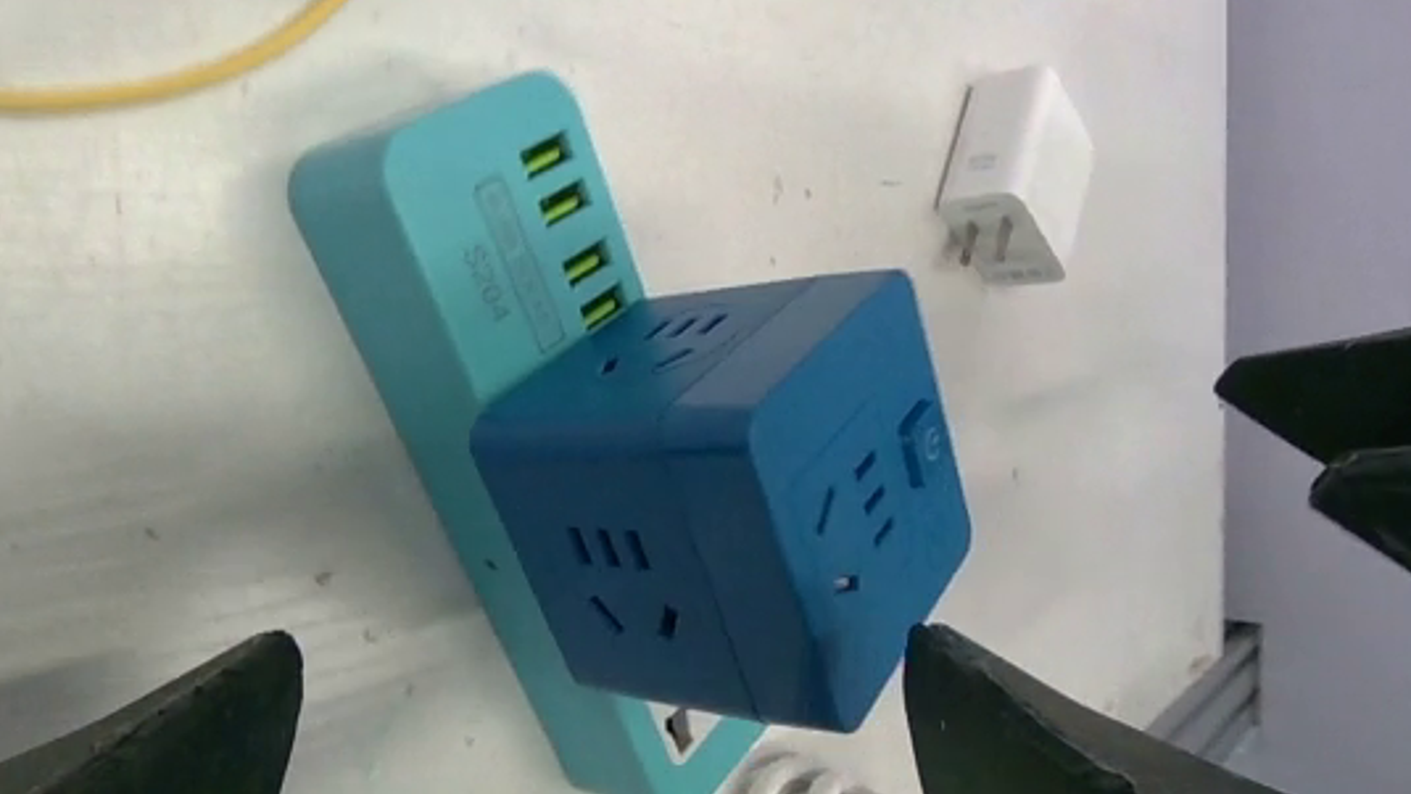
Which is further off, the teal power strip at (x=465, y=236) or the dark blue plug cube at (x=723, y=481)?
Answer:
the teal power strip
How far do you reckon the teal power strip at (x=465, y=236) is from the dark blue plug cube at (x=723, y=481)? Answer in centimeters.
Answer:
roughly 7.0 cm
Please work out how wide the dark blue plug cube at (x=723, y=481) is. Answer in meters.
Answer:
roughly 0.079 m
